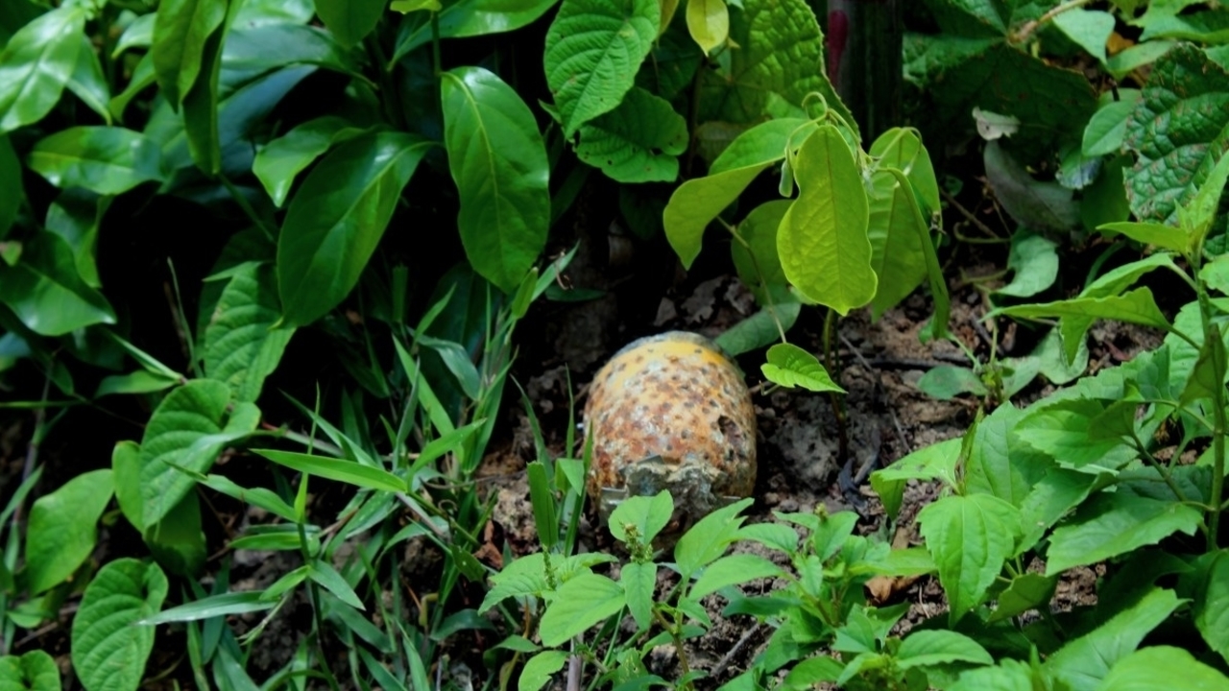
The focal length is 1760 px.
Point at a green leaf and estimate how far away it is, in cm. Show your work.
Position in the image: (496, 175)
Edge pixels: (477, 69), (514, 290)
Apparent size = √((514 - 477)² + (290 - 69)²) = 224 px
Actual size ≈ 11.8 cm
Distance from the camera = focal length · actual size / apparent size = 1760 · 11.8 / 224 = 92.7 cm
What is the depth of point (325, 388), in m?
0.998
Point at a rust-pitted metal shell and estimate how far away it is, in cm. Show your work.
Position in the image: (671, 424)
Edge pixels: (619, 350), (723, 503)
Apparent size = √((723 - 619)² + (503 - 350)²) = 185 px
Actual size ≈ 9.0 cm
Distance from the camera = focal length · actual size / apparent size = 1760 · 9.0 / 185 = 85.6 cm
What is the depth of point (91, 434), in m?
1.063
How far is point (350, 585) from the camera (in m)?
0.906
